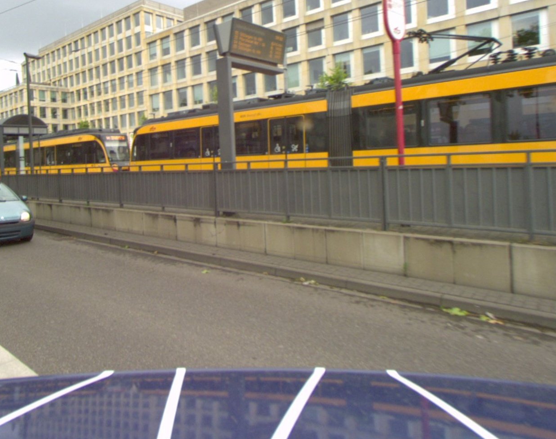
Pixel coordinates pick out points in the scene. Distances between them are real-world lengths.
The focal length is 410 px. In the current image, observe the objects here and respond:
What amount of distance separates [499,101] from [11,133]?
48.7 ft

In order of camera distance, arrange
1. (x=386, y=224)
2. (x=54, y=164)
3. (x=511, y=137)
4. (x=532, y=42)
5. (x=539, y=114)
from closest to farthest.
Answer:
(x=386, y=224) → (x=539, y=114) → (x=511, y=137) → (x=54, y=164) → (x=532, y=42)

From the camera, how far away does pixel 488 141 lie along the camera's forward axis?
12.1 m

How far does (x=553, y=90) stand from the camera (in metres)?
11.2

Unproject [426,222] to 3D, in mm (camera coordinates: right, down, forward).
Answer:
(1610, -6, 5326)

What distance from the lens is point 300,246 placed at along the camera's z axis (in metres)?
6.18

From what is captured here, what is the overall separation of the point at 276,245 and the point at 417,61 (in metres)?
35.5

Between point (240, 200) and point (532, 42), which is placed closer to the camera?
point (240, 200)

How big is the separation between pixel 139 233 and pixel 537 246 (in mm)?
6291

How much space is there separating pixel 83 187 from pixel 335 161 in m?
8.44

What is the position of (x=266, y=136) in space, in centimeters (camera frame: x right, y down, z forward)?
(-54, -316, 1567)

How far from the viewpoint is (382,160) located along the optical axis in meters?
13.5

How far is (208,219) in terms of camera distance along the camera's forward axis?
7226 mm

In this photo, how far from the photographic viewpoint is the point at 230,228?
688cm

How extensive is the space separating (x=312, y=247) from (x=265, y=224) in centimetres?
90

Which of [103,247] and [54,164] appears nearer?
[103,247]

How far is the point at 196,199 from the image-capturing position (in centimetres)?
736

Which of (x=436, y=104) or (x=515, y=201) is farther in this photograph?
(x=436, y=104)

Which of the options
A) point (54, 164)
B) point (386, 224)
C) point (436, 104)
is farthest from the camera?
point (54, 164)

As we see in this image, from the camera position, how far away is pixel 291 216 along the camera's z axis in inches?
250

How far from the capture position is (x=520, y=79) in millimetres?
11527

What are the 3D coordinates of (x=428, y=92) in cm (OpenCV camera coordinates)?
(411, -366, 1264)

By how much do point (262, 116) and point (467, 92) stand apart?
660 centimetres
